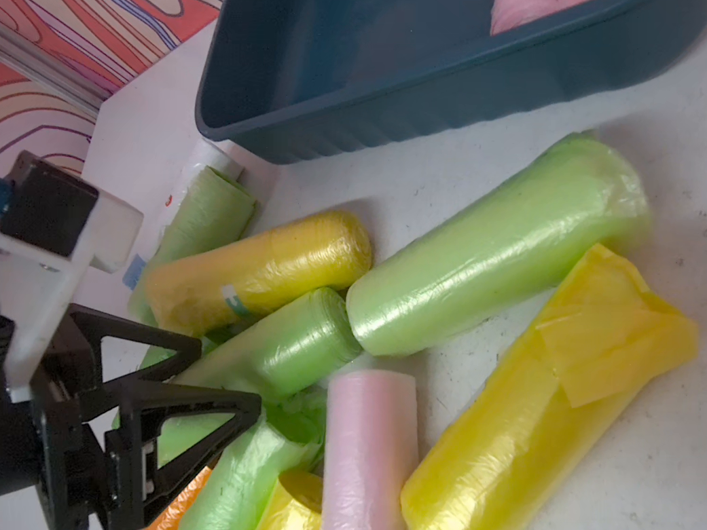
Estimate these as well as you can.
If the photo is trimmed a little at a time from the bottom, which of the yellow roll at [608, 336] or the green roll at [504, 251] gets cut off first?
the yellow roll

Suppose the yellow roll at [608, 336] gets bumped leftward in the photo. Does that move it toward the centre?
yes

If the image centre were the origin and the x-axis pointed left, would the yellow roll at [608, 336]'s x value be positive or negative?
negative

